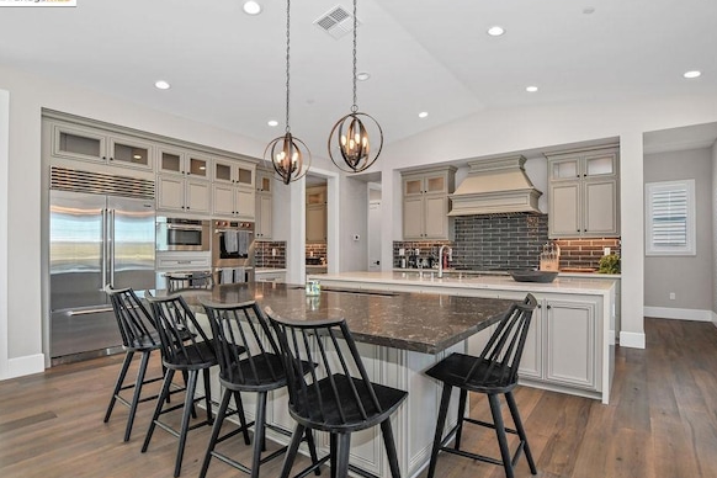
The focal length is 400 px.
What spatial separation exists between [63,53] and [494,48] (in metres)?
4.01

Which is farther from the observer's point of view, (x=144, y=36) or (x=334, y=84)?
(x=334, y=84)

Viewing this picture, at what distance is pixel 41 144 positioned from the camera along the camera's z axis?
13.2 feet

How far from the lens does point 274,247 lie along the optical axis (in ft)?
24.0

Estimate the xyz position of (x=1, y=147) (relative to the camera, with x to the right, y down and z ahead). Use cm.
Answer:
(-321, -83, 374)

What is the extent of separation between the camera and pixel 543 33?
11.8 feet

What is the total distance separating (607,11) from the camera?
318cm

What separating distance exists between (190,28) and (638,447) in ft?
15.0

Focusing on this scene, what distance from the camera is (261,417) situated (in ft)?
6.15

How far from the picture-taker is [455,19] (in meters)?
3.56

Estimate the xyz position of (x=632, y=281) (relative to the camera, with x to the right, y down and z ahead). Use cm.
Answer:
(338, 52, 485)

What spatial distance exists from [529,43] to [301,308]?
3.34 metres

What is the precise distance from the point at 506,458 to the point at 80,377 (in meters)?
3.80

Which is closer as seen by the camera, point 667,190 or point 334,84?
point 334,84

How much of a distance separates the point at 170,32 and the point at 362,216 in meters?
4.88

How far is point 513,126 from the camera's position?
5715mm

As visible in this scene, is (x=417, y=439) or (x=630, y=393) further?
(x=630, y=393)

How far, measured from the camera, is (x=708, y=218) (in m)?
6.26

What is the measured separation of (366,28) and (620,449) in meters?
3.86

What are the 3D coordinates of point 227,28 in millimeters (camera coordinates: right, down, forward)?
(-1156, -1856, 3631)

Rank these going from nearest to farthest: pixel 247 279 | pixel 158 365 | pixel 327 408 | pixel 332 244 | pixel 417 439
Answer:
pixel 327 408, pixel 417 439, pixel 158 365, pixel 247 279, pixel 332 244

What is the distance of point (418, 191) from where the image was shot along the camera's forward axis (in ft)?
22.6

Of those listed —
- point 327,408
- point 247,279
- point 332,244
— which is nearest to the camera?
point 327,408
